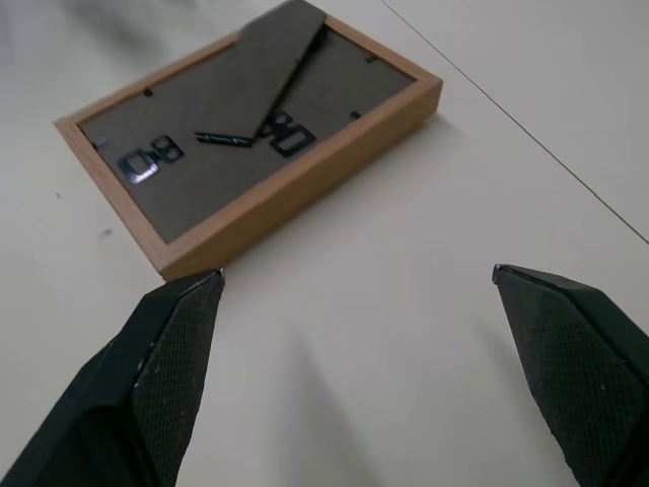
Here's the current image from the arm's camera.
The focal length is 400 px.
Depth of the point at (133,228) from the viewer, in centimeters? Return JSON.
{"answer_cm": 17.3}
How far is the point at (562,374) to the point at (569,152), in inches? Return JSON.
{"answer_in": 6.9}
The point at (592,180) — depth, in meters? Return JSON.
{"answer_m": 0.199}
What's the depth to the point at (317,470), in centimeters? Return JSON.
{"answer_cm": 13.9}
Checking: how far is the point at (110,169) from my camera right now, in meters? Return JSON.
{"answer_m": 0.192}
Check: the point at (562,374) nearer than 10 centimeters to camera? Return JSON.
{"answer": true}
